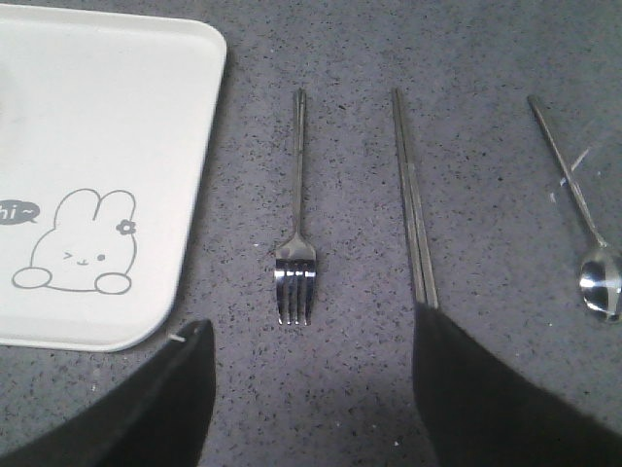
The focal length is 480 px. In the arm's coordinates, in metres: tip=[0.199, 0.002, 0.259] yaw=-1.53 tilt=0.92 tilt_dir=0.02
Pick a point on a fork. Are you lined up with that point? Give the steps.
Fork: at (294, 271)
Spot straight below the gripper: (315, 445)
Gap right in the picture ≈ -0.010 m
Gap up in the picture ≈ 0.091 m
Picture right, in the arm's axes = (cos(yaw), sin(yaw)) = (cos(-1.53), sin(-1.53)) = (0.041, -0.999)
Picture up, in the arm's axes = (-sin(yaw), cos(yaw)) = (0.999, 0.041)
Move = gap right × picture right + gap up × picture up = -0.010 × (0.041, -0.999) + 0.091 × (0.999, 0.041) = (0.090, 0.014) m
Target = tip + move = (0.199, 0.002) + (0.090, 0.014) = (0.289, 0.016) m
Length of the move = √(0.090² + 0.014²) = 0.091 m
Lined up (within 0.02 m)? 0.091 ≥ 0.02, so no
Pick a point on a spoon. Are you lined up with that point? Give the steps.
Spoon: at (601, 265)
Spot straight below the gripper: (315, 445)
Gap right in the picture ≈ 0.176 m
Gap up in the picture ≈ 0.098 m
Picture right, in the arm's axes = (cos(yaw), sin(yaw)) = (cos(-1.53), sin(-1.53)) = (0.041, -0.999)
Picture up, in the arm's axes = (-sin(yaw), cos(yaw)) = (0.999, 0.041)
Move = gap right × picture right + gap up × picture up = 0.176 × (0.041, -0.999) + 0.098 × (0.999, 0.041) = (0.105, -0.172) m
Target = tip + move = (0.199, 0.002) + (0.105, -0.172) = (0.304, -0.170) m
Length of the move = √(0.105² + (-0.172)²) = 0.202 m
Lined up (within 0.02 m)? 0.202 ≥ 0.02, so no
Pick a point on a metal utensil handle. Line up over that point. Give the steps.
Metal utensil handle: at (535, 101)
Spot straight below the gripper: (315, 445)
Gap right in the picture ≈ 0.176 m
Gap up in the picture ≈ 0.242 m
Picture right, in the arm's axes = (cos(yaw), sin(yaw)) = (cos(-1.53), sin(-1.53)) = (0.041, -0.999)
Picture up, in the arm's axes = (-sin(yaw), cos(yaw)) = (0.999, 0.041)
Move = gap right × picture right + gap up × picture up = 0.176 × (0.041, -0.999) + 0.242 × (0.999, 0.041) = (0.249, -0.166) m
Target = tip + move = (0.199, 0.002) + (0.249, -0.166) = (0.448, -0.164) m
Length of the move = √(0.249² + (-0.166)²) = 0.299 m
Lined up before the move (within 0.02 m)? 0.299 ≥ 0.02, so no
